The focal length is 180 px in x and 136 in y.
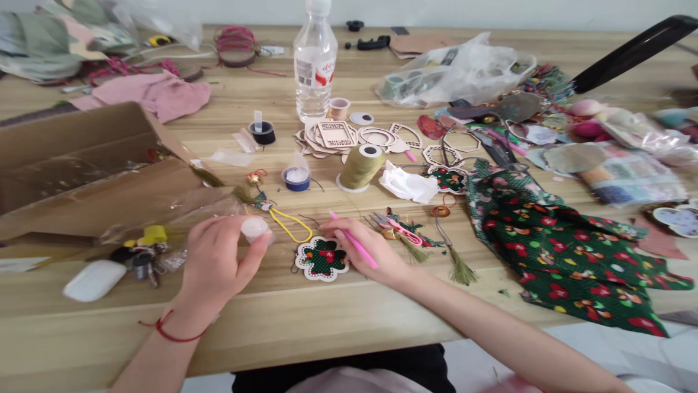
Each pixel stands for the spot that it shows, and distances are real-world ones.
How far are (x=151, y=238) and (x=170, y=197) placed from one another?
114mm

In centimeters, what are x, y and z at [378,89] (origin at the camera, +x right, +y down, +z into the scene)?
(7.1, -36.8, 49.6)

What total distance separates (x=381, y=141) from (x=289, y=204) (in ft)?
0.844

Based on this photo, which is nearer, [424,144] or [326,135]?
[326,135]

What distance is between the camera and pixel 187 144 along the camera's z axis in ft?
1.068

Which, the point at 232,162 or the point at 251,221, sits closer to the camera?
the point at 251,221

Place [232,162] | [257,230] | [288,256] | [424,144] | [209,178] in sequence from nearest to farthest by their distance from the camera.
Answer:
[257,230]
[209,178]
[288,256]
[232,162]
[424,144]

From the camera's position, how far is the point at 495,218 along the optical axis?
356 millimetres

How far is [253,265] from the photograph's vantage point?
0.181m

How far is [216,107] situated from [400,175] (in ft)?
1.512

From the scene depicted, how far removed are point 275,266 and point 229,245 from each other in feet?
0.382

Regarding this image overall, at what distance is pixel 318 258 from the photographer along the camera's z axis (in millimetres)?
273

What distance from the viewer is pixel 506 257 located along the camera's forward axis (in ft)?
1.080

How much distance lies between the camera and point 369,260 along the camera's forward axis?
0.718 feet

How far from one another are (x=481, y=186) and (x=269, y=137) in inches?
16.84

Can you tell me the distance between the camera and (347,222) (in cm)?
24.0

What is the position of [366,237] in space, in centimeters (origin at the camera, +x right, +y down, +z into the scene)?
(1.9, 6.7, 23.5)

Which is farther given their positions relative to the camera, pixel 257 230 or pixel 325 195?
pixel 325 195

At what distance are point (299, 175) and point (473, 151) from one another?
0.392m

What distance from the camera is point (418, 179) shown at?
362 mm

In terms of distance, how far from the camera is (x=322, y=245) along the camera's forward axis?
0.927ft

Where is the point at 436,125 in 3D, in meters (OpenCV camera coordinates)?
(0.201, -0.222, 0.475)

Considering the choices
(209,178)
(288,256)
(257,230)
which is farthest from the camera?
(288,256)
